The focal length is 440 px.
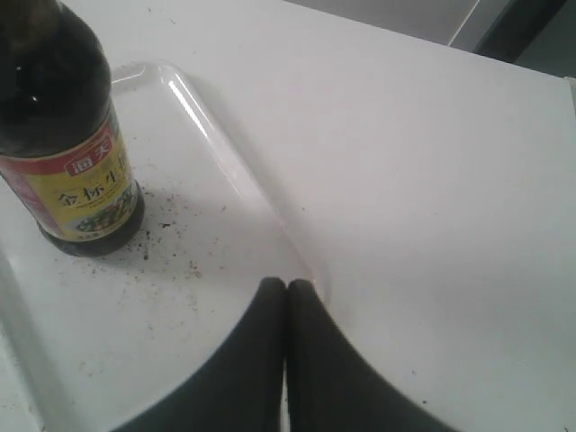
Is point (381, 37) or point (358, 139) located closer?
point (358, 139)

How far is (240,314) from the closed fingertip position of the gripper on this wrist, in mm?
194

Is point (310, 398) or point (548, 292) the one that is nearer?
point (310, 398)

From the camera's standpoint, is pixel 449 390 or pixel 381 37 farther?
pixel 381 37

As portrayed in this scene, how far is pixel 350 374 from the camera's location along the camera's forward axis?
0.075 metres

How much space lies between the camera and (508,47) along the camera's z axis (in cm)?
89.1

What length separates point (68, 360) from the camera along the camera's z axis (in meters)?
0.275

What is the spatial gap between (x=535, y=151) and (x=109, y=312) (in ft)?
1.291

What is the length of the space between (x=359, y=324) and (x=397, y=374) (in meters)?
0.041

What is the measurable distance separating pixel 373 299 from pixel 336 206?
3.08 inches

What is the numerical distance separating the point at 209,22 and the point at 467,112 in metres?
0.264

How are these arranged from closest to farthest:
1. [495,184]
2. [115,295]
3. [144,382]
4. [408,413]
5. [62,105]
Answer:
1. [408,413]
2. [62,105]
3. [144,382]
4. [115,295]
5. [495,184]

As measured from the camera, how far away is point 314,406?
0.065 metres

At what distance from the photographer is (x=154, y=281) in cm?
30.5

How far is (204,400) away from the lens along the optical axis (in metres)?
0.065

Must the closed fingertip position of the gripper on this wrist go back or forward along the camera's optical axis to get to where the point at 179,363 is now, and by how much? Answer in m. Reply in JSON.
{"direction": "forward", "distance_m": 0.164}

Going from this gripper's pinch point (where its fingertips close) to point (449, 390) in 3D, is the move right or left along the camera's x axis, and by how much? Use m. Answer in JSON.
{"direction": "right", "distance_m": 0.112}

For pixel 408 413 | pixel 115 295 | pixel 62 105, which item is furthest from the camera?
pixel 115 295

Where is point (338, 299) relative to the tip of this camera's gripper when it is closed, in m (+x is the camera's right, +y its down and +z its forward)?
(0.039, 0.043, 0.203)

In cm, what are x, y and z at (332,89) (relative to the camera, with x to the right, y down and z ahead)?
(4.3, -10.1, 41.7)

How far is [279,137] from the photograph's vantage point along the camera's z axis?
0.381 metres

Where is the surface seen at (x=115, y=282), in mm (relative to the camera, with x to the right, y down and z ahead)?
(-115, 57, 301)

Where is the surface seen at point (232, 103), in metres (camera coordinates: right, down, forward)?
(-0.047, -0.083, 0.390)

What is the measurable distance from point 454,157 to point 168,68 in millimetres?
265

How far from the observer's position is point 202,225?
33.0 cm

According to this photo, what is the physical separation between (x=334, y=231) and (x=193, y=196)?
4.44 inches

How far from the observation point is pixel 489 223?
0.377 metres
